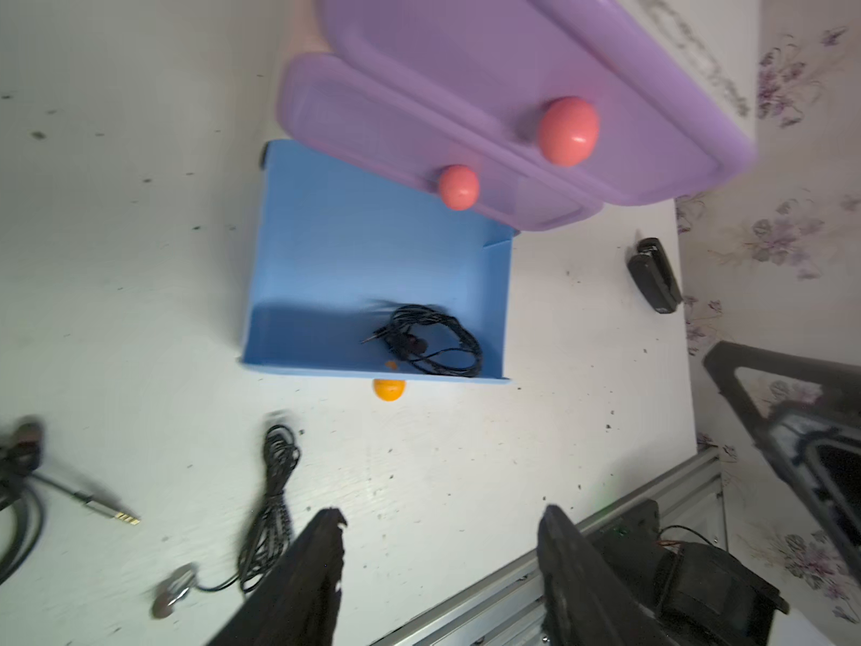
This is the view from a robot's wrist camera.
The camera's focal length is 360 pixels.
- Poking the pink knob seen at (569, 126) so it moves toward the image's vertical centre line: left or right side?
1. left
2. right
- 2
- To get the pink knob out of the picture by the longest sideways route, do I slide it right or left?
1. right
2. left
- 2
